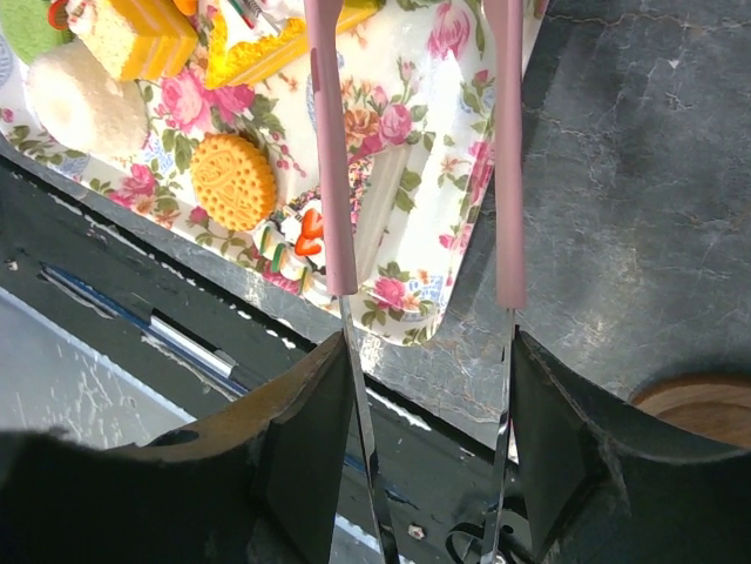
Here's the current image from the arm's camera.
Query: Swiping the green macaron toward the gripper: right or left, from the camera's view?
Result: Right.
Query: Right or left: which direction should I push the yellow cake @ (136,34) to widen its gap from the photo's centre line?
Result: Left.
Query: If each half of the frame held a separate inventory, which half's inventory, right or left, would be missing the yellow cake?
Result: Right.
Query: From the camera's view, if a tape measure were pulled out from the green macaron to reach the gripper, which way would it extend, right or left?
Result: Right.
